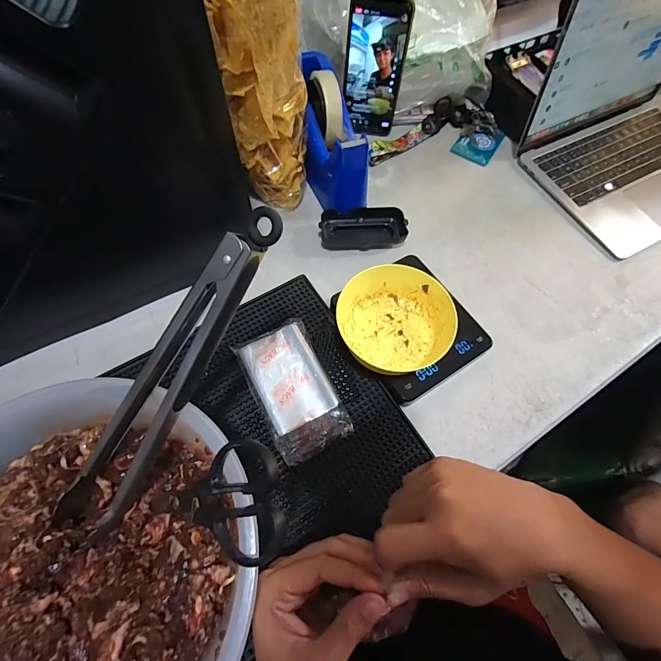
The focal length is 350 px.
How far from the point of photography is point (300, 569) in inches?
9.56

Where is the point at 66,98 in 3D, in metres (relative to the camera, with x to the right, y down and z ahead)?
(-0.170, -0.149, 0.226)

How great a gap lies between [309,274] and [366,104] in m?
0.284

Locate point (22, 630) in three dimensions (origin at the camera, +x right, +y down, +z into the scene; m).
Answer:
(-0.212, 0.207, 0.251)

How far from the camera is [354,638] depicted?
219 mm

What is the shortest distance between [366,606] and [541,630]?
1.313 feet

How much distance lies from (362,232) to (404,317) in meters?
0.144

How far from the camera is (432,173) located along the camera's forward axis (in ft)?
1.719

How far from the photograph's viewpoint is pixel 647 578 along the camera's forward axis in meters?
0.261

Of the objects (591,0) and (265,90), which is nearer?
(265,90)

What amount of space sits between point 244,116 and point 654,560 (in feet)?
1.766

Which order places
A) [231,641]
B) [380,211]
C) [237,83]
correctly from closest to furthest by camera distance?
1. [231,641]
2. [237,83]
3. [380,211]

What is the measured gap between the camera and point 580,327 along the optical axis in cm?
42.3

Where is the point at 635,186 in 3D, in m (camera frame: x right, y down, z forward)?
(0.455, -0.215, 0.518)

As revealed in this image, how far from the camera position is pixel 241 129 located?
0.378 metres

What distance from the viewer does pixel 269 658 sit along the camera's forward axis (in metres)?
0.227

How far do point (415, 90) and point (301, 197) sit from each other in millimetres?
235

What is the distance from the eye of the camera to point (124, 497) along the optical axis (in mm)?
266

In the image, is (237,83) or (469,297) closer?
(237,83)

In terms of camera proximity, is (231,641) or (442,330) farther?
(442,330)

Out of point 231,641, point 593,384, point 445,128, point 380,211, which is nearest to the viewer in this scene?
point 231,641

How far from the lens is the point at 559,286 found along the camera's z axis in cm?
45.3

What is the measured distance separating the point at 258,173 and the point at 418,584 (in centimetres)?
43.4
